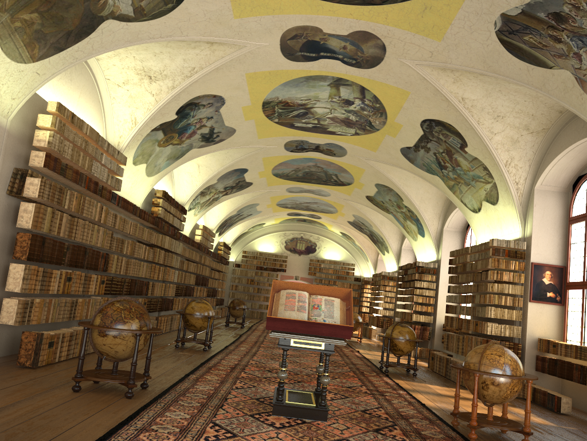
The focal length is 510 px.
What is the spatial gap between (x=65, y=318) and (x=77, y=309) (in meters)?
0.59

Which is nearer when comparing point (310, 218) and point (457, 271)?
point (457, 271)

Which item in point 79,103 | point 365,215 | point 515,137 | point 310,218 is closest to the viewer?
point 79,103

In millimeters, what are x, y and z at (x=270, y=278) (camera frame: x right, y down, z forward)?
(-1710, 3584, 38389)

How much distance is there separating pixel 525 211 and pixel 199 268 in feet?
52.5

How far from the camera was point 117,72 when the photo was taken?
40.0ft

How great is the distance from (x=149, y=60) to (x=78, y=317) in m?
6.10

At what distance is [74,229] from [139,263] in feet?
15.7

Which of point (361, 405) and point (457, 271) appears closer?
point (361, 405)

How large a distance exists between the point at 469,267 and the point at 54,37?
11693 millimetres

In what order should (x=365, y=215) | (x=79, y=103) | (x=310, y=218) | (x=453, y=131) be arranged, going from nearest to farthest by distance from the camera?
(x=79, y=103)
(x=453, y=131)
(x=365, y=215)
(x=310, y=218)

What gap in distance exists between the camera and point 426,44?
34.8 ft

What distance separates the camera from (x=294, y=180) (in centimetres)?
2491

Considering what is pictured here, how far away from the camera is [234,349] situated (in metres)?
15.2

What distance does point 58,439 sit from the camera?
5.26m

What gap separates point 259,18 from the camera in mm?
10489

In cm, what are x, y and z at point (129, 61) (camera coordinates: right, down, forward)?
(-382, -393, 1186)

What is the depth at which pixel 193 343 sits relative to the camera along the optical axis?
15.7 meters

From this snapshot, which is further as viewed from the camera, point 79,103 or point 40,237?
point 79,103

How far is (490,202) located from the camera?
14682 mm

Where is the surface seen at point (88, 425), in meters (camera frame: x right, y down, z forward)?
(-2.37, 2.25, 5.89)

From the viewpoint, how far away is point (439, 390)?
39.5 feet

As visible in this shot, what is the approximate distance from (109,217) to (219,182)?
9784mm
